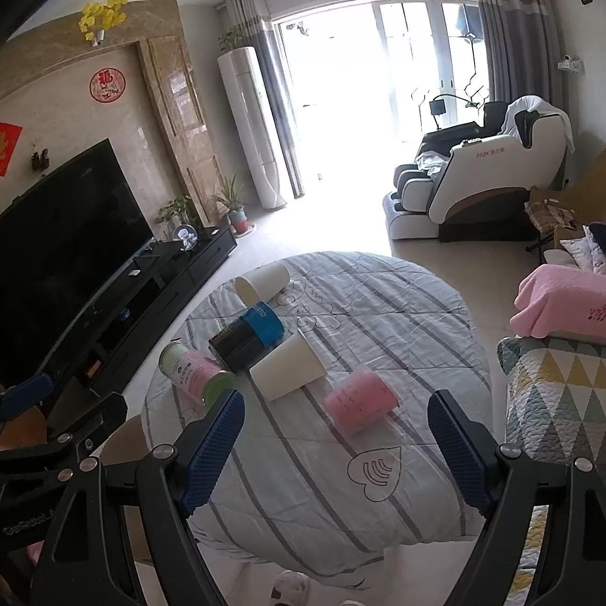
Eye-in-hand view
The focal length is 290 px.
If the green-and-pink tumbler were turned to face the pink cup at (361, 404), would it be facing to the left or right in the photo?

Right

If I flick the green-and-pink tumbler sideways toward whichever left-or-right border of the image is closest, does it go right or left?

Left

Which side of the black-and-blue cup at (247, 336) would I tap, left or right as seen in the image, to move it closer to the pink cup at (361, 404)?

Left

